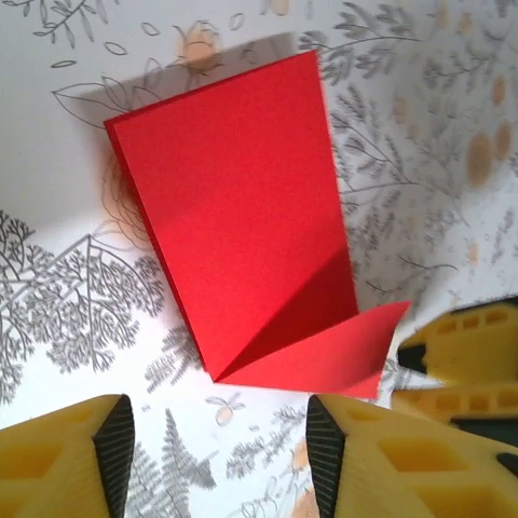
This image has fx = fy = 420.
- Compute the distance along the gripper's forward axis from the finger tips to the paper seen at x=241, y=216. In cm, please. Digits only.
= 8.5
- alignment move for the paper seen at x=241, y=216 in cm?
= 0.9 to the right, 1.6 up
